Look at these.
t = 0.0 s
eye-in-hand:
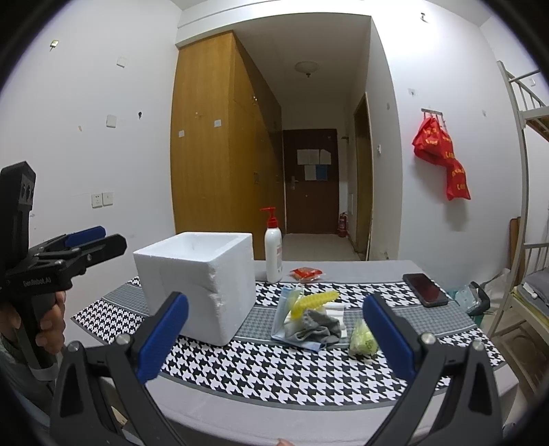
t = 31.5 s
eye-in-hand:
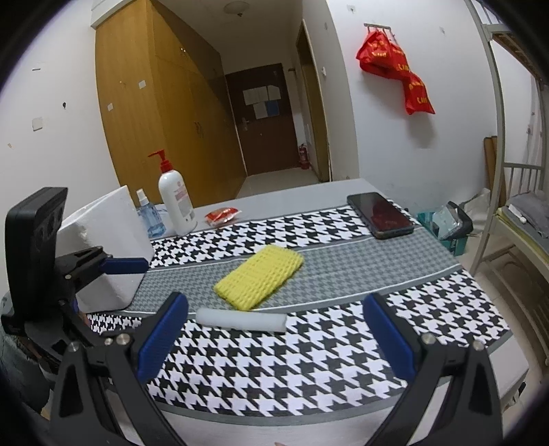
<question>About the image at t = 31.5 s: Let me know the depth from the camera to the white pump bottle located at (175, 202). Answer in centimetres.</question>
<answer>41.1 cm</answer>
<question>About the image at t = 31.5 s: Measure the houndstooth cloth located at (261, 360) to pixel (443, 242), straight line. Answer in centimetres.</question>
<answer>148.3 cm</answer>
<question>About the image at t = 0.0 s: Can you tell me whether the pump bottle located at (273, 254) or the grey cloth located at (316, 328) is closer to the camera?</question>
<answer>The grey cloth</answer>
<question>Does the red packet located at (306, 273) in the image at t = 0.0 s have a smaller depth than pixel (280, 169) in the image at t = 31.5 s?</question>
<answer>Yep</answer>
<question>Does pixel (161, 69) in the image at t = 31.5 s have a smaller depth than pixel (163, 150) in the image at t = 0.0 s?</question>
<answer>Yep</answer>
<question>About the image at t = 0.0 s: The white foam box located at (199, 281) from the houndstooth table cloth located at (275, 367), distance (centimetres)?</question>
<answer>17.3 cm</answer>
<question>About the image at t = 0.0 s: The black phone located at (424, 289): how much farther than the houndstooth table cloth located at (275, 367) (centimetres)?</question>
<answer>14.2 cm</answer>
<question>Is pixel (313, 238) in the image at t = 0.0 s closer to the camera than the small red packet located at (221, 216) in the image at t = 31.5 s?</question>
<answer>Nope</answer>
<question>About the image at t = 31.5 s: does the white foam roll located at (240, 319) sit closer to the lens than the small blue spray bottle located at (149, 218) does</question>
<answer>Yep</answer>
